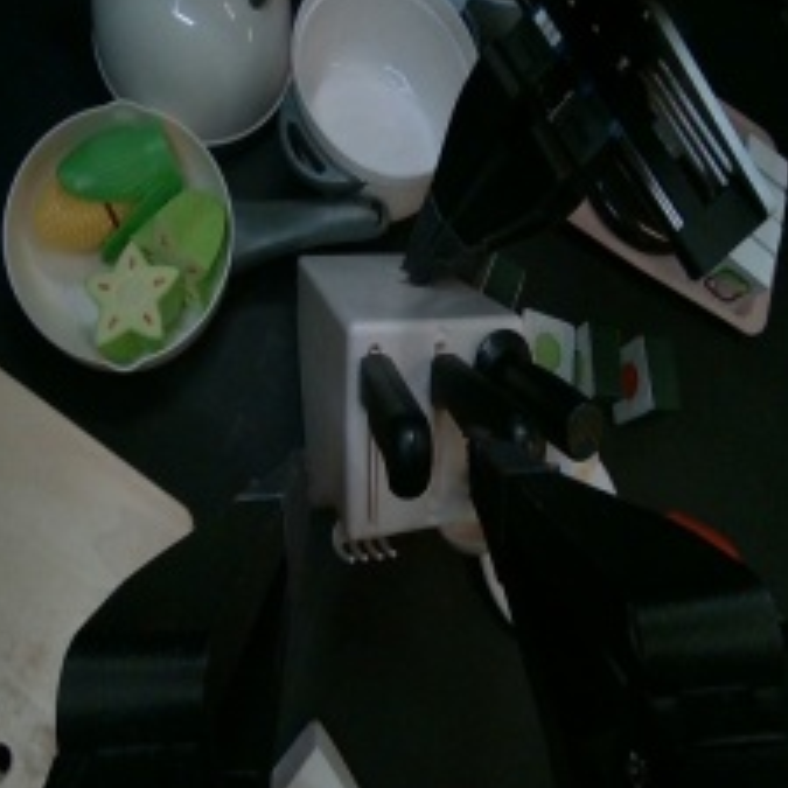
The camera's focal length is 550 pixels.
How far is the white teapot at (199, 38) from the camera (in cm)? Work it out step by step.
Actual span ≈ 10.9 cm
Edge pixels: (92, 38), (288, 38)
Apparent span = 288 - 92 = 196 px
Distance from the camera = focal length * actual span / apparent span = 550 * 10.9 / 196 = 30.6 cm
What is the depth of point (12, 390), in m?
0.182
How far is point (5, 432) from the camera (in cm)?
17.9
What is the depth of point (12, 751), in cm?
16.2
